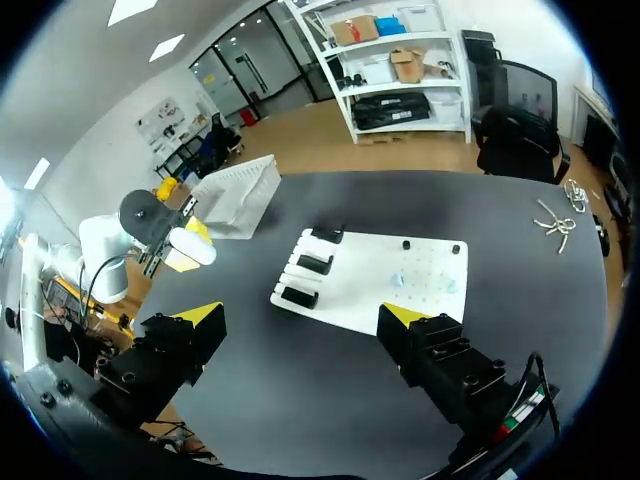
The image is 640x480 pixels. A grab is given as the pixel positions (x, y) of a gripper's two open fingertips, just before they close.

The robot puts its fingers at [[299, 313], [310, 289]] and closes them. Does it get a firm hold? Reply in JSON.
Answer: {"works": true}

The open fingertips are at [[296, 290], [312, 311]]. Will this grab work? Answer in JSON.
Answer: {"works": false, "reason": "too_narrow"}

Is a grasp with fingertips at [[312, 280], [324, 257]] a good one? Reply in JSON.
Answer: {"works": true}

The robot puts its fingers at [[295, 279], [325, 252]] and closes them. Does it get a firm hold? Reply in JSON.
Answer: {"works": true}

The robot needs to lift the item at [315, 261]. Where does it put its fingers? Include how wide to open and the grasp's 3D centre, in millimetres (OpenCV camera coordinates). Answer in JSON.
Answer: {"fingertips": [[313, 279], [323, 257]], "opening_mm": 41, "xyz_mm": [17, 57, 340]}

